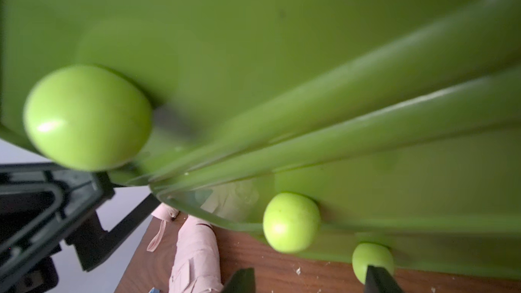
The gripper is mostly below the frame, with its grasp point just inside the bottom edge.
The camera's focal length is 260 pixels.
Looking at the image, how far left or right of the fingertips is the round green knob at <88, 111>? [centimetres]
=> Left: 4.5cm.
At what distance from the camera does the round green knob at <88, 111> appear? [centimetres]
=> 5.5cm.
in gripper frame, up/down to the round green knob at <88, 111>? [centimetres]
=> Up: 6.8cm.
